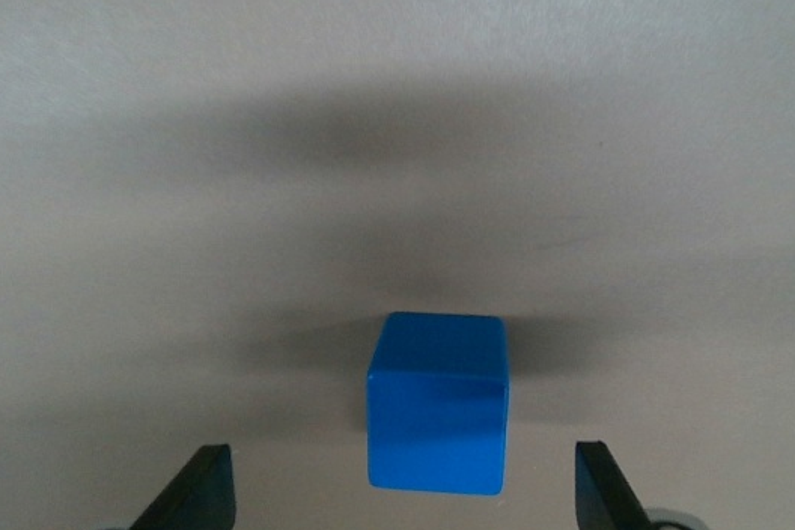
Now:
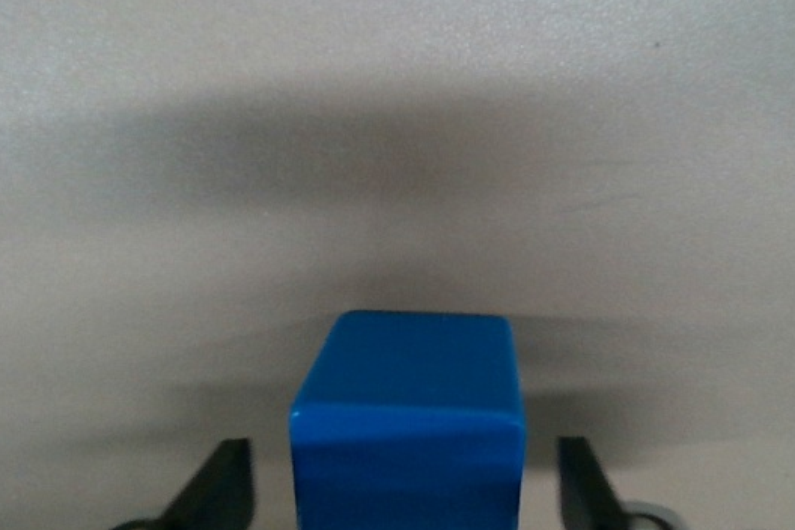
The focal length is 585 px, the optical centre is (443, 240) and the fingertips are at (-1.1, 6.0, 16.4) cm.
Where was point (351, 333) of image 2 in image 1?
[397, 327]
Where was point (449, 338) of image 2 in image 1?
[462, 330]
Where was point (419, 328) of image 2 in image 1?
[442, 324]
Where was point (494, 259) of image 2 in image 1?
[493, 279]
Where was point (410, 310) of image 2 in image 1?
[435, 312]
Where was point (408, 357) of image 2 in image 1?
[436, 343]
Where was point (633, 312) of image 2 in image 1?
[590, 314]
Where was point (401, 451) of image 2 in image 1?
[434, 399]
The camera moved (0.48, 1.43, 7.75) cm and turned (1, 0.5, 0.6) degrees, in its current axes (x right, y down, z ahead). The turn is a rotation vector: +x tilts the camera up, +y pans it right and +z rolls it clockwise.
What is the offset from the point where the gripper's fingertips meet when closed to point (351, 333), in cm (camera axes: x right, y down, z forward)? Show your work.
Same point in image 1: (397, 327)
Lens distortion: small
Without the rotation = (397, 327) rotated by (-1, -0.5, -0.6) degrees = (393, 338)
Disparity in x = 393 − 351 = 42 px
Pixels from centre = 393 − 443 = -50 px
Depth = (focal length × move right − pixels from centre × move ahead) ÷ disparity = (585 × 0.48 − (-50) × 7.75) ÷ 42 = (280.8 − (-387.5)) ÷ 42 = 668.3 ÷ 42 = 15.9 cm
Right of the camera = (x − centre x) × depth ÷ focal length = (351 − 443) × 15.9 ÷ 585 = -2.5 cm
Down from the camera = (y − centre y) × depth ÷ focal length = (333 − 240) × 15.9 ÷ 585 = 2.5 cm
Offset = (right, down, depth) − fingertips = (-2.5, 2.5, 15.9) − (-1.1, 6.0, 16.4) = (-1.4, -3.5, -0.5) cm
Would closing now pinch that exact spot? no
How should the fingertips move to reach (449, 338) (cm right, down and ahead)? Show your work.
Same point in image 1: (462, 330)
Lens distortion: small
Without the rotation = (462, 330) rotated by (-1, -0.5, -0.6) degrees = (458, 340)
Disparity in x = 458 − 449 = 9 px, too small to triangulate
Depth by eye ≈ 15.6 cm
Right of the camera = (x − centre x) × depth ÷ focal length = (449 − 443) × 15.6 ÷ 585 = 0.2 cm
Down from the camera = (y − centre y) × depth ÷ focal length = (338 − 240) × 15.6 ÷ 585 = 2.6 cm
Offset = (right, down, depth) − fingertips = (0.2, 2.6, 15.6) − (-1.1, 6.0, 16.4) = (1.3, -3.4, -0.8) cm
Would closing now pinch that exact spot? no
